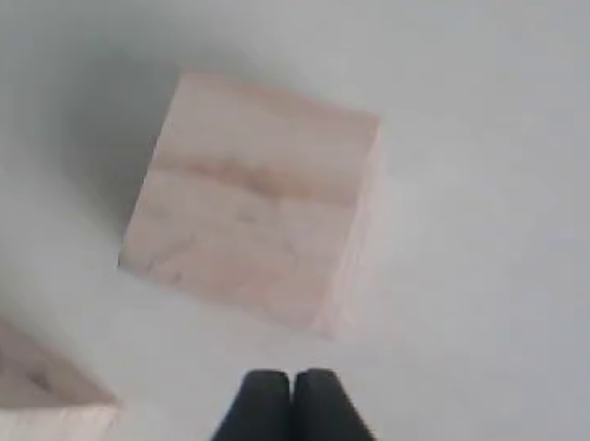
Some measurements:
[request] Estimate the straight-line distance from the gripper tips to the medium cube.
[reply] The fingertips are 9.9 cm from the medium cube.
